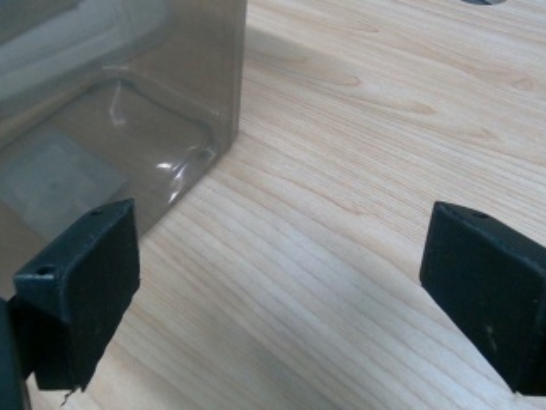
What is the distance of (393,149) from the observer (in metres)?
0.22

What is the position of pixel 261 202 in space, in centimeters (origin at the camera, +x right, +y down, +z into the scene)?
(-0.6, -0.1, 19.7)

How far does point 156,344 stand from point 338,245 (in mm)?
96

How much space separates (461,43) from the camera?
0.918 feet

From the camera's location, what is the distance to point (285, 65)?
262mm

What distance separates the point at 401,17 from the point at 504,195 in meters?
0.17

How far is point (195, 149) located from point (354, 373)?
144mm

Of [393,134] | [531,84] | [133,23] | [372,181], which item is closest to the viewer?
[372,181]

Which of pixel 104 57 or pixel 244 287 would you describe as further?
pixel 104 57

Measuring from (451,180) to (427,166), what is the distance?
14mm

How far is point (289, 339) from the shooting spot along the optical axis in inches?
6.22

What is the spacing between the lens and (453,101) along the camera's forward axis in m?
0.24

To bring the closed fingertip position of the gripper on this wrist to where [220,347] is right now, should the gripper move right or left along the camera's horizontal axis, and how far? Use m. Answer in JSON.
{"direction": "left", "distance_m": 0.022}

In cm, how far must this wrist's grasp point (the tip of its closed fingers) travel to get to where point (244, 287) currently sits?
6.6

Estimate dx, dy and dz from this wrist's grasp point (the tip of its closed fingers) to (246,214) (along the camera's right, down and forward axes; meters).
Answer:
(-0.014, -0.004, 0.080)

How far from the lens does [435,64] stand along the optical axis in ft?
0.87

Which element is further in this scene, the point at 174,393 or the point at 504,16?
the point at 504,16

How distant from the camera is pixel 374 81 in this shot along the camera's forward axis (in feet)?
0.84

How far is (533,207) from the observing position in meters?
0.20

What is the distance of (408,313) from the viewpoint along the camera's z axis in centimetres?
16.6

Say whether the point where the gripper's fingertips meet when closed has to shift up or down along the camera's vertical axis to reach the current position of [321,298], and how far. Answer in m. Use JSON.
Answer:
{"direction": "down", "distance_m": 0.033}

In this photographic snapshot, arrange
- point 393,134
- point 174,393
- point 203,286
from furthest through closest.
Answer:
point 393,134
point 203,286
point 174,393

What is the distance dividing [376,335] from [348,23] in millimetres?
239

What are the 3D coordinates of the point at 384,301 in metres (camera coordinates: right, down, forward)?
(0.049, 0.043, 0.169)

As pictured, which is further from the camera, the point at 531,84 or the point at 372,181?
the point at 531,84

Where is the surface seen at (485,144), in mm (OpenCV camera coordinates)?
(122, -35, 224)

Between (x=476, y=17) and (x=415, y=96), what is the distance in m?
0.11
